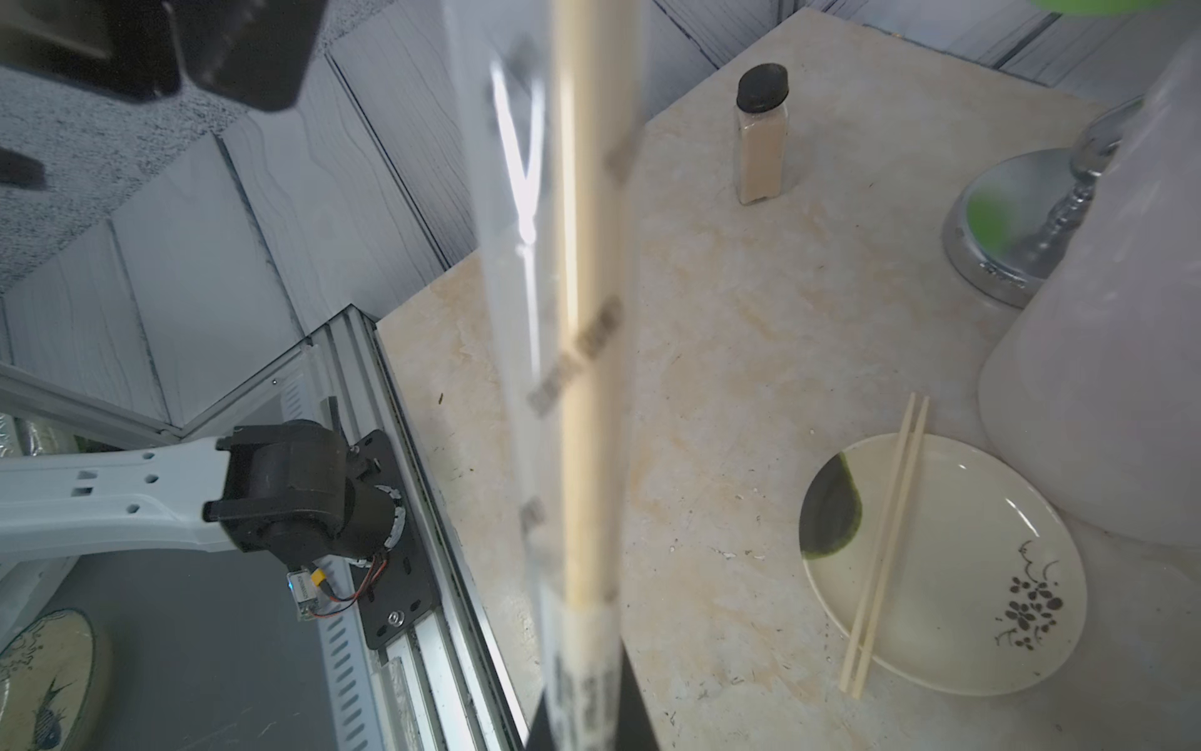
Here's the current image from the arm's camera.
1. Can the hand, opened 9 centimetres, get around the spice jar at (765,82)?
Yes.
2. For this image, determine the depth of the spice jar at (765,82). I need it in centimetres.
36.0 centimetres.
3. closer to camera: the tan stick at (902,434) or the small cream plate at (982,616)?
The small cream plate.
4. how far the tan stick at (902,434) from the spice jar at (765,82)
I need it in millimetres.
292 millimetres.
